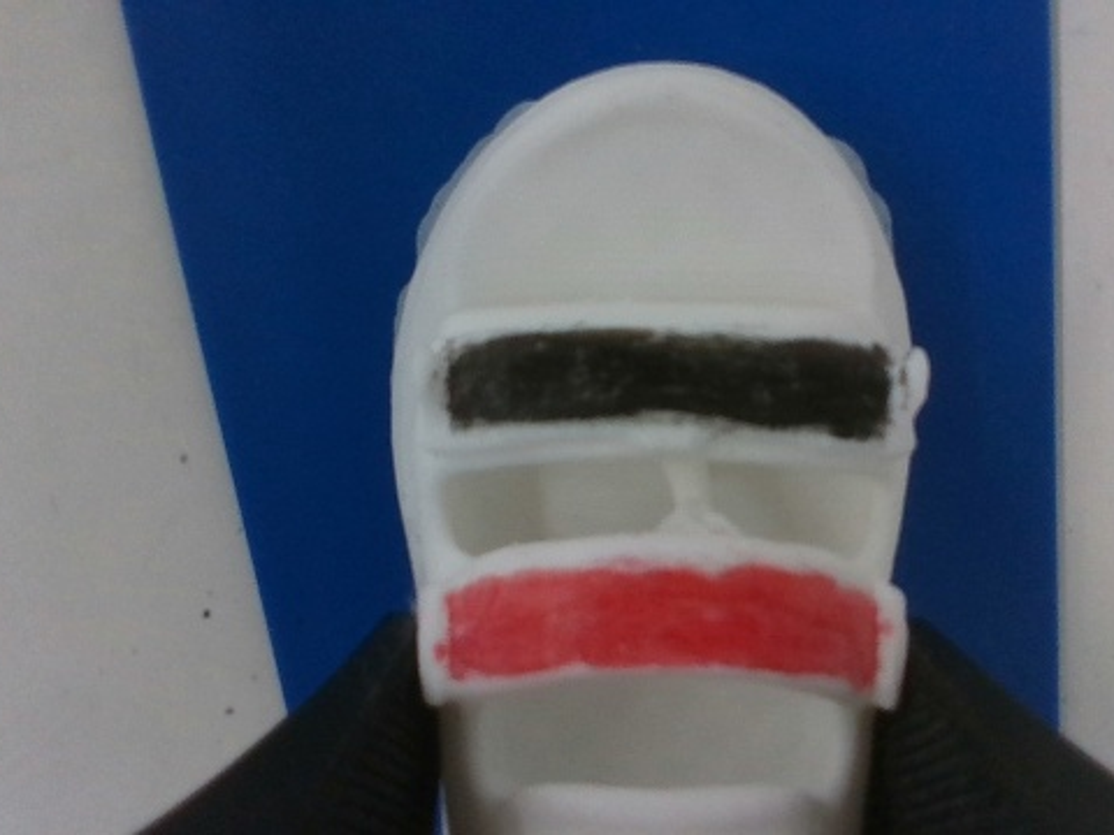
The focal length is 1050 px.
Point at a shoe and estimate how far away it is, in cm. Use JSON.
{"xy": [657, 444], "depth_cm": 10.8}
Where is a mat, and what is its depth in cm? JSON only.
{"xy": [270, 277], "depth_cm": 13.0}
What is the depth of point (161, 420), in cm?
13.4
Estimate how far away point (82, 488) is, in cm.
13.5
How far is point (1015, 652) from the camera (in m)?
0.147
